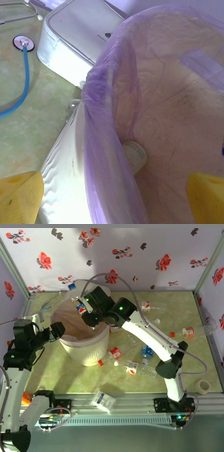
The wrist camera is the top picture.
Centering the claw on the flat white lid at 85,33 means moving it 2.7 in left and 1.1 in up.
Aiming the tool tip at the blue stethoscope at 24,44 without moving forward requires 8.2 in left and 0.2 in up.
For the fingertips to be even with the flat white lid at 85,33, the arm must advance 14.7 in.
